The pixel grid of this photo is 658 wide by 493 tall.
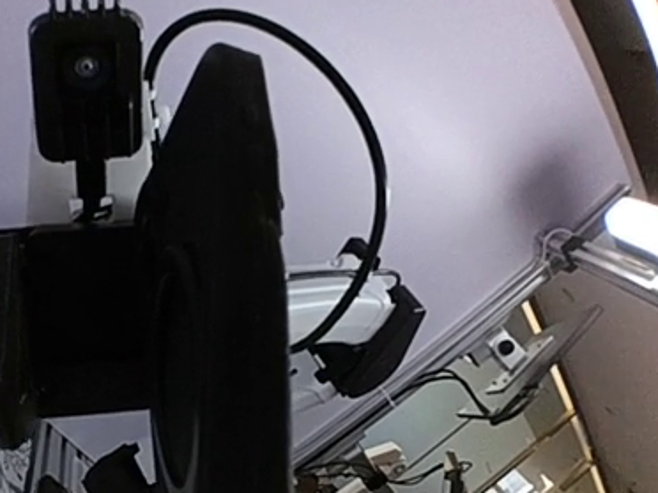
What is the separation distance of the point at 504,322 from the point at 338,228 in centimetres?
31.5

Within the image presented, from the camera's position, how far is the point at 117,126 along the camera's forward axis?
191mm

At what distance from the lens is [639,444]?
4338 mm

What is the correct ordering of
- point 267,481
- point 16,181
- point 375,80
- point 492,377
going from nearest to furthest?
point 267,481
point 16,181
point 375,80
point 492,377

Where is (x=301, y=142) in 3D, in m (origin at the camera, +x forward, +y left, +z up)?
(0.725, 0.032, 0.126)

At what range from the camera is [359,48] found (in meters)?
0.715

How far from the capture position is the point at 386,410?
0.852 metres

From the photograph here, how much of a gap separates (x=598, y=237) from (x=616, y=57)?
218.6cm

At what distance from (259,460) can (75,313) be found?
144mm

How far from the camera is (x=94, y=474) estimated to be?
52.2cm

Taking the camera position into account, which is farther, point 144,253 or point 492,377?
point 492,377

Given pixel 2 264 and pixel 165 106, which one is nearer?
pixel 2 264

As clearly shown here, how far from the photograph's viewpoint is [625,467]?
15.575 ft

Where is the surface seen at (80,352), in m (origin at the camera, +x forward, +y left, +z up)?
(0.195, 0.086, -0.037)

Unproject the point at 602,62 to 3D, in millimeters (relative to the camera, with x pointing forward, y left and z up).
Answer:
(2686, -1355, 900)

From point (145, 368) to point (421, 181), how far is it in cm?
63.1

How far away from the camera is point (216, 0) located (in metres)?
0.641

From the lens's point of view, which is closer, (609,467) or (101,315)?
(101,315)

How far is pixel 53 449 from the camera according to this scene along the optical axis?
26.62 inches

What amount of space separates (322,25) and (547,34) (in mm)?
345

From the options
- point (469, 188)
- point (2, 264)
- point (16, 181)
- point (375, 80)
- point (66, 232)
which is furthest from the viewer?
point (469, 188)

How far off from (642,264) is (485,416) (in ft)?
0.939

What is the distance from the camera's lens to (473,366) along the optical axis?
88.8 cm
